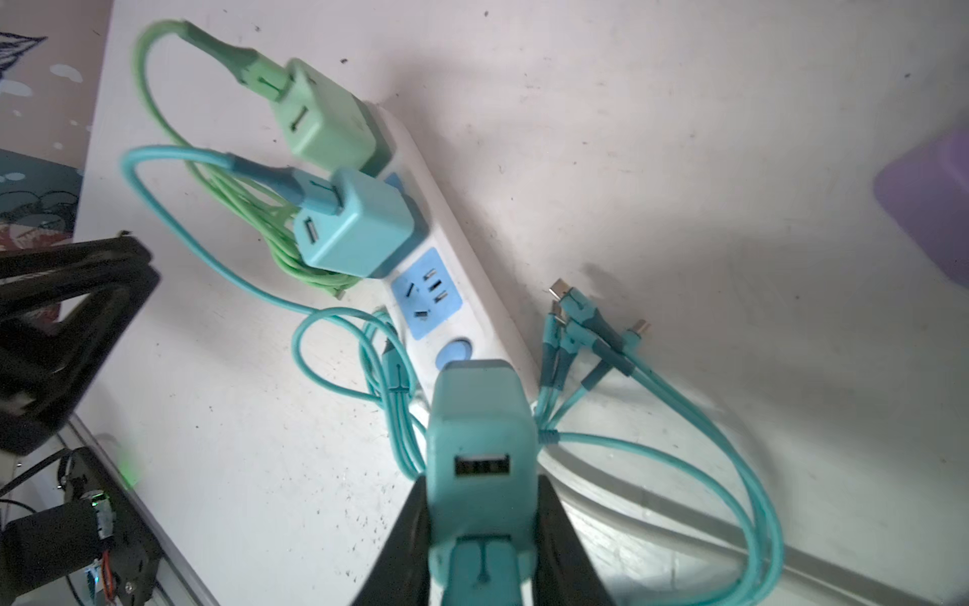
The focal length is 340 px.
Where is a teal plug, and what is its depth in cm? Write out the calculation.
Position in the image: (482, 434)
Endpoints: (427, 481), (537, 482)
Size in pixels = √((537 - 427)² + (482 - 481)²) = 110 px
Physical size ≈ 2.5 cm
Distance = focal length · physical size / size in pixels = 340 · 2.5 / 110 = 7.7 cm
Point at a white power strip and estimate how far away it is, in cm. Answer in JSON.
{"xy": [459, 316], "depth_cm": 16.6}
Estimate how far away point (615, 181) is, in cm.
16.3
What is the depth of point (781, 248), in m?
0.136
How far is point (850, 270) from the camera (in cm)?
12.7
